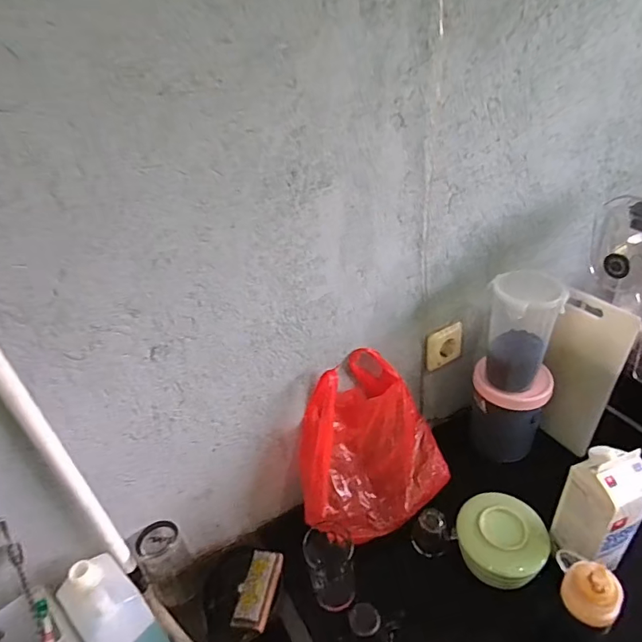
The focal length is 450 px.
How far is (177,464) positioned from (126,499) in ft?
0.266

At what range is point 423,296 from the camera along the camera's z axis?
739 millimetres

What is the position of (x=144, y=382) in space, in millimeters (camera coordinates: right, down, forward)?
(-215, 74, 550)

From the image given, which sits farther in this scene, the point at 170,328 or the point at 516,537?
the point at 516,537

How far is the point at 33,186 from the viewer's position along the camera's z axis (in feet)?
1.308

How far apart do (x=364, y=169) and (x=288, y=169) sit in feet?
0.356

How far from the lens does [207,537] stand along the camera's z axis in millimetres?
738

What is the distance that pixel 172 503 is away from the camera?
67.6 cm

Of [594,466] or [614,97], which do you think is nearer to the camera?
[594,466]

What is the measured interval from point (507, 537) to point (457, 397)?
293 millimetres

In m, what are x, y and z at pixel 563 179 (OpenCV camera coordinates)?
(0.420, -0.245, 0.784)

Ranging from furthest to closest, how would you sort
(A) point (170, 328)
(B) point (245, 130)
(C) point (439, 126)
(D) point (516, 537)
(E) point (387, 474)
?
(E) point (387, 474)
(D) point (516, 537)
(C) point (439, 126)
(A) point (170, 328)
(B) point (245, 130)

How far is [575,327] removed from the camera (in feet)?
2.649

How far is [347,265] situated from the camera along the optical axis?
622 millimetres

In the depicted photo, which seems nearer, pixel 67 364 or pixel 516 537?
pixel 67 364

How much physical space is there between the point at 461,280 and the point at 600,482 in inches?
14.02

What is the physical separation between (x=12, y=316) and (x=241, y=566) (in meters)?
0.534

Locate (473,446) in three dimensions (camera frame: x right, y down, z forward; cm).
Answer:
(30.0, 24.8, 89.2)

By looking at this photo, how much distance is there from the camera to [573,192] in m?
0.820

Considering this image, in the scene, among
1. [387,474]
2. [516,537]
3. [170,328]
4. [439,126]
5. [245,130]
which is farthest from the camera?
[387,474]

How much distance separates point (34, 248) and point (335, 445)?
50.3 centimetres

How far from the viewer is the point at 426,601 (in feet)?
2.388

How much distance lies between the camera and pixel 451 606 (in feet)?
2.349
